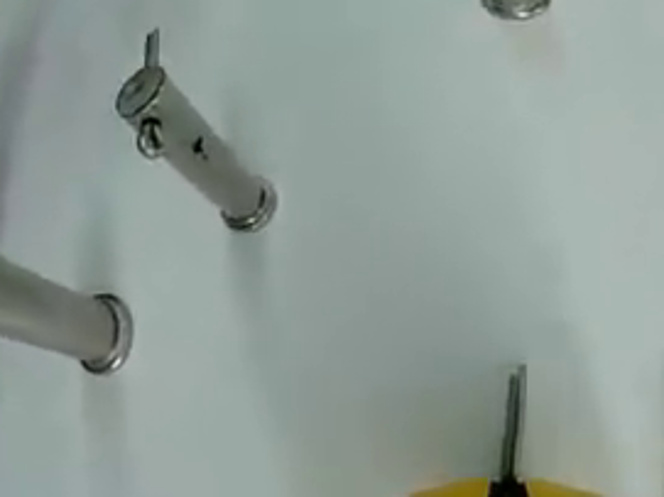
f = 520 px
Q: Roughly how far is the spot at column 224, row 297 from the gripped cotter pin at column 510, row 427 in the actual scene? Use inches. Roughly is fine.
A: 3 inches
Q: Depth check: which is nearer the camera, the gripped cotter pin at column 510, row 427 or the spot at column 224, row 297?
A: The gripped cotter pin at column 510, row 427
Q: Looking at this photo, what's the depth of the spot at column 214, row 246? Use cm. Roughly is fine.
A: 16 centimetres
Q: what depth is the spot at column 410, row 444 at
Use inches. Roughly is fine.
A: 5 inches
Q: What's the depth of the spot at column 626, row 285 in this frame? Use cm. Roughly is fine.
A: 12 centimetres
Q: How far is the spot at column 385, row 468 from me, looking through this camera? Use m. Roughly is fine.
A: 0.12 metres
